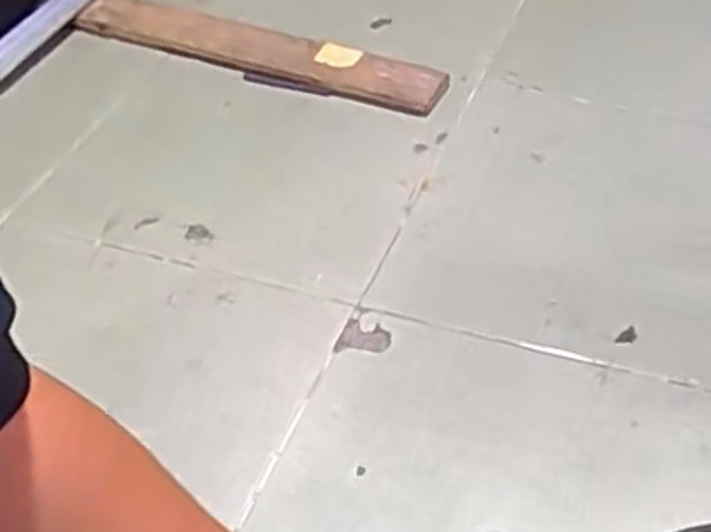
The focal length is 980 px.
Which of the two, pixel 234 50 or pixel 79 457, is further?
pixel 234 50

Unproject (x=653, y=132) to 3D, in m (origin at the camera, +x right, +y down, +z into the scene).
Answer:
(0.364, -0.163, 1.167)

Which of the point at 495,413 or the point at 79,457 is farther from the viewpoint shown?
the point at 495,413

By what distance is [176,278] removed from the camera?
103.7cm

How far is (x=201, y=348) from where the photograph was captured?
979 millimetres

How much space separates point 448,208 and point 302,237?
16.5 cm

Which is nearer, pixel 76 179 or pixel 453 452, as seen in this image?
pixel 453 452

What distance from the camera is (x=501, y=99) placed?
1.228 m

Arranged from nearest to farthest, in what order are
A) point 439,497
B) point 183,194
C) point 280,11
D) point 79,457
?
point 79,457 < point 439,497 < point 183,194 < point 280,11

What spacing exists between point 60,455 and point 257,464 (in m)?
0.447

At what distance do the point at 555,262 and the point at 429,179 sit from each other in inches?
7.23

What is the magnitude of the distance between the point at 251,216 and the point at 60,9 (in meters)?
0.680

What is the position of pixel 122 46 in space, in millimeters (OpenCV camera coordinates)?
(-326, -309, 1411)

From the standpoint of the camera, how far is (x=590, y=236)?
105.1cm

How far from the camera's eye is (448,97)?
1.235m

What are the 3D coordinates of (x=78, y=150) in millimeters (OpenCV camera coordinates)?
(-322, -136, 1185)

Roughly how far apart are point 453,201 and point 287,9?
752 millimetres

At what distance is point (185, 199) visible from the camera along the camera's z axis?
111.5 cm

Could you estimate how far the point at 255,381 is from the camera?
3.015 ft

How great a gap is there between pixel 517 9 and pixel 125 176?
74.0cm

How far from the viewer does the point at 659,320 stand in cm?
94.7

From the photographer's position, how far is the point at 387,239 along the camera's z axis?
1047 mm

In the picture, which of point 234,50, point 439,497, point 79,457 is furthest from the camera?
point 234,50
